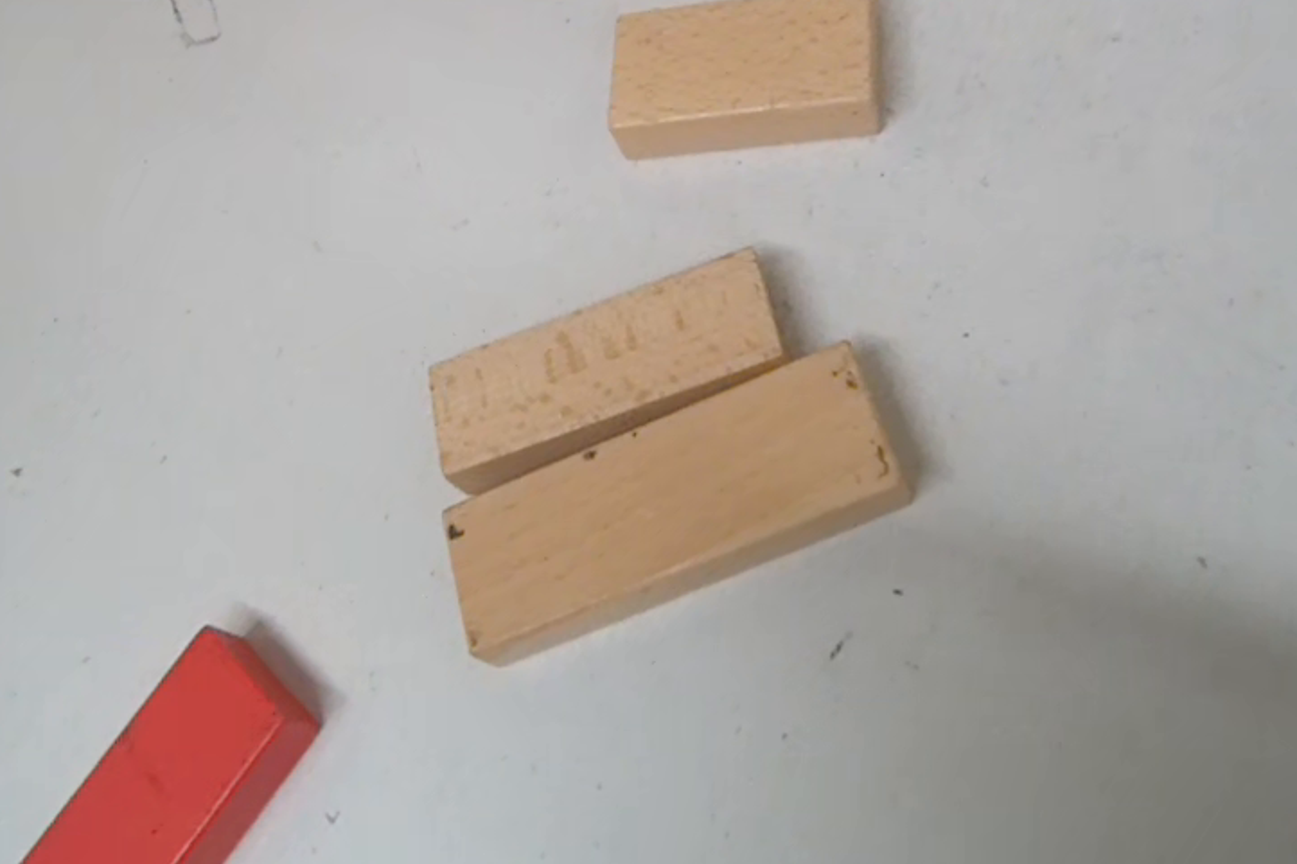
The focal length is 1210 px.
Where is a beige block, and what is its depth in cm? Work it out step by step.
Position in the image: (766, 67)
Opposite edges: (611, 84), (877, 57)
Size in pixels = √((877 − 611)² + (84 − 57)²) = 267 px
Real size ≈ 6.0 cm
Depth = focal length × real size / size in pixels = 1210 × 6.0 / 267 = 27.2 cm
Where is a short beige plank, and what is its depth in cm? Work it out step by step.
Position in the image: (766, 462)
Opposite edges: (458, 595), (880, 420)
Size in pixels = √((880 − 458)² + (595 − 420)²) = 457 px
Real size ≈ 8.9 cm
Depth = focal length × real size / size in pixels = 1210 × 8.9 / 457 = 23.6 cm
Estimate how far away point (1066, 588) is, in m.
0.222
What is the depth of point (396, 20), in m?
0.332
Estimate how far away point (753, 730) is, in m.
0.230
